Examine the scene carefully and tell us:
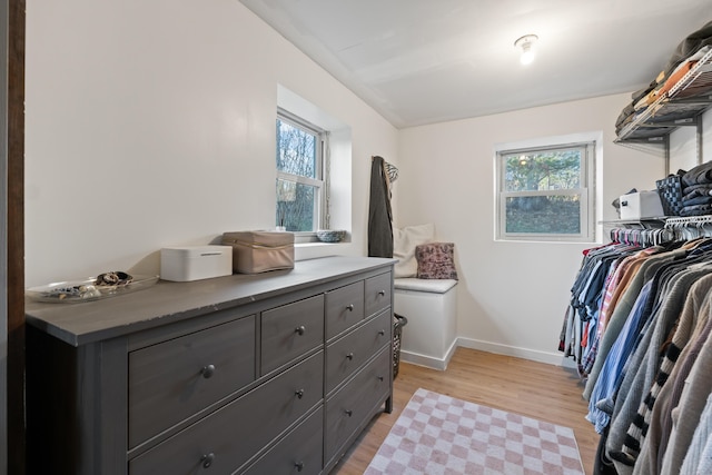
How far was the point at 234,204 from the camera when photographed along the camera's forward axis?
146 cm

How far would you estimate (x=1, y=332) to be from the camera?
630 mm

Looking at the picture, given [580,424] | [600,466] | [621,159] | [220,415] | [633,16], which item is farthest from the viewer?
[621,159]

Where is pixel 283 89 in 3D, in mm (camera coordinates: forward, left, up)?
(1763, 423, 858)

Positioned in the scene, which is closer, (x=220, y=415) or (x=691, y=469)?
(x=691, y=469)

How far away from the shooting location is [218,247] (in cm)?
122

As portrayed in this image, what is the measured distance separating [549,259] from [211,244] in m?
2.65

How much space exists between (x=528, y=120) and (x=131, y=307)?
305 cm

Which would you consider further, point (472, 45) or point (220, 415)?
point (472, 45)

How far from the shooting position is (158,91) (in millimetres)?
1159

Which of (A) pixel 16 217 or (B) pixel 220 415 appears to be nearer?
(A) pixel 16 217

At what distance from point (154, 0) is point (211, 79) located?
12.0 inches

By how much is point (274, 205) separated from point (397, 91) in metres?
1.41

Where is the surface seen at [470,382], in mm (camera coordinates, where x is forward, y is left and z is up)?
(2311, -867, -1100)

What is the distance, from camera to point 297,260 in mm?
1850

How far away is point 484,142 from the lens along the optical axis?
2.82 m

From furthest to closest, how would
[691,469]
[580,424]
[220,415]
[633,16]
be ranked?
[580,424], [633,16], [220,415], [691,469]

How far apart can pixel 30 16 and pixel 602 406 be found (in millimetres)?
2166

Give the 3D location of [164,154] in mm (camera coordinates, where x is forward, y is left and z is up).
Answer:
(1179, 744, 324)

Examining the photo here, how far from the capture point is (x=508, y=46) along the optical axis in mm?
1764

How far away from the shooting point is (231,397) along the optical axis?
870 millimetres

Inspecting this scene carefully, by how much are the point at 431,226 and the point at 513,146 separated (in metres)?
1.04

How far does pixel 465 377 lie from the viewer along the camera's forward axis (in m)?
2.38
